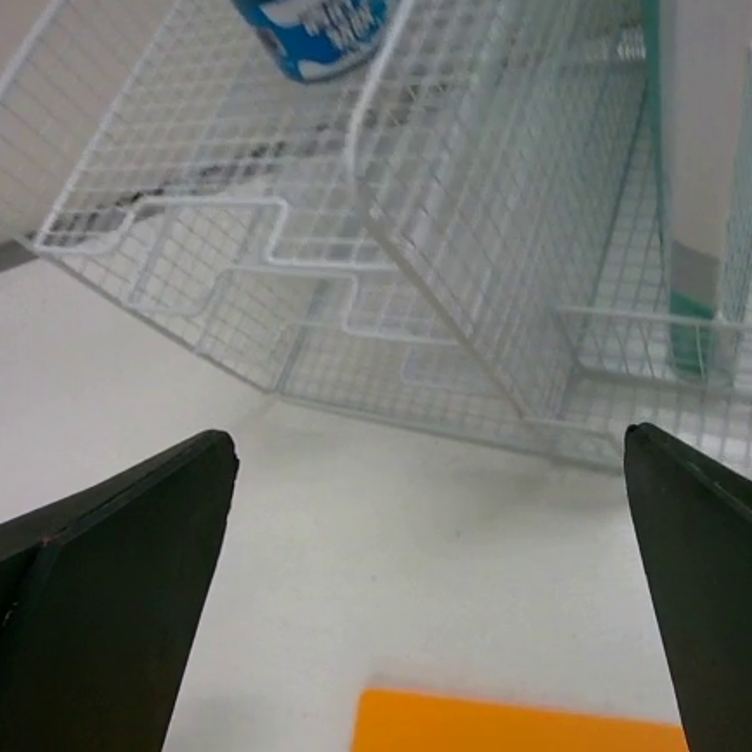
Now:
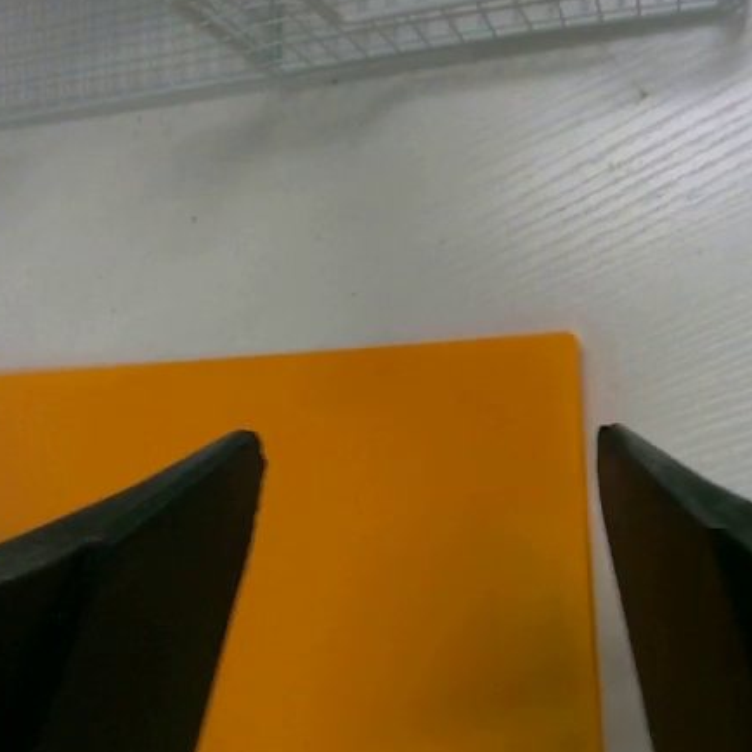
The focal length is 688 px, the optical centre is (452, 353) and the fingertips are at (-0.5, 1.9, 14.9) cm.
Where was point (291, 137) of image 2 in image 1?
[557, 500]
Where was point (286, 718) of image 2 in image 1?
out of view
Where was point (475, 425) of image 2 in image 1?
out of view
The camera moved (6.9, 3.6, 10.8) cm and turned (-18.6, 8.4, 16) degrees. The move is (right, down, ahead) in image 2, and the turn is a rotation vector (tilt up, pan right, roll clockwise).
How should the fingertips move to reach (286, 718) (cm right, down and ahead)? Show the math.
Same point in image 1: out of view, so can't triangulate
Estimated depth: about 27.8 cm
Right of the camera: about -6.8 cm
Down from the camera: about 14.9 cm
Offset = (right, down, depth) - fingertips = (-6.8, 14.9, 27.8) - (-0.5, 1.9, 14.9) = (-6.3, 13.0, 12.9) cm
Between the fingers? no
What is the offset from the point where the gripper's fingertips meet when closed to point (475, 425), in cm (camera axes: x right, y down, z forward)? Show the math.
Same point in image 1: out of view, so can't triangulate
Estimated depth: about 25.8 cm
Right of the camera = (x - centre x) * depth / focal length = (475 - 452) * 25.8 / 688 = 0.9 cm
Down from the camera = (y - centre y) * depth / focal length = (425 - 353) * 25.8 / 688 = 2.7 cm
Offset = (right, down, depth) - fingertips = (0.9, 2.7, 25.8) - (-0.5, 1.9, 14.9) = (1.4, 0.8, 10.9) cm
Between the fingers? no
